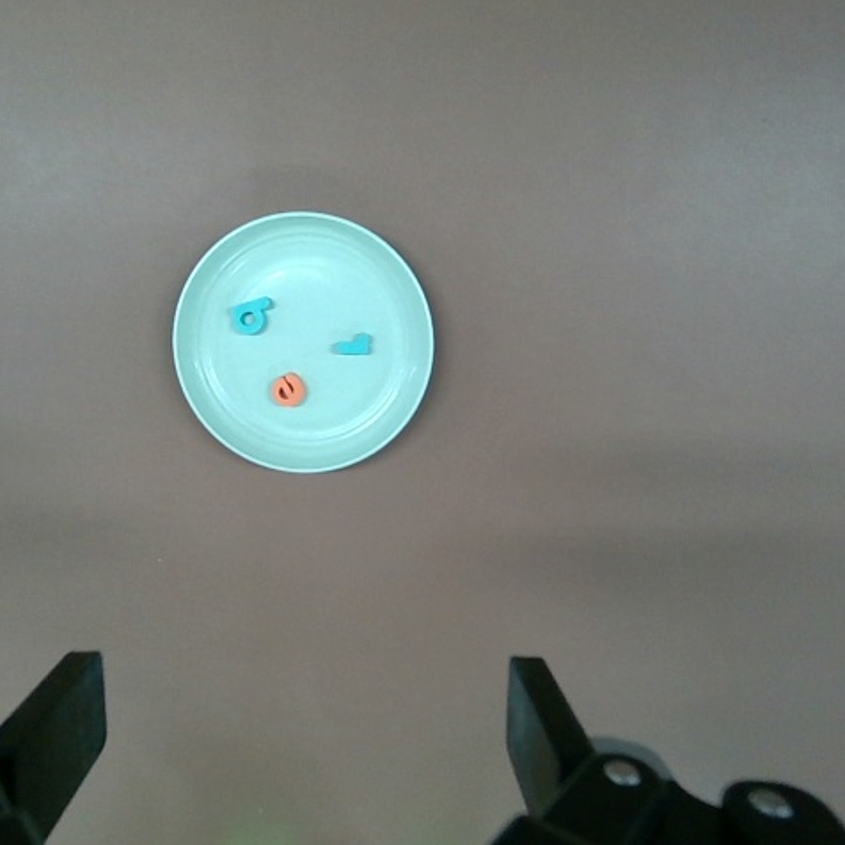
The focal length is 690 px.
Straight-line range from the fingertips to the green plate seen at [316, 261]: 16.1 inches.
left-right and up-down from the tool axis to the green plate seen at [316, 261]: Left by 0.7 inches; up by 5.5 inches.
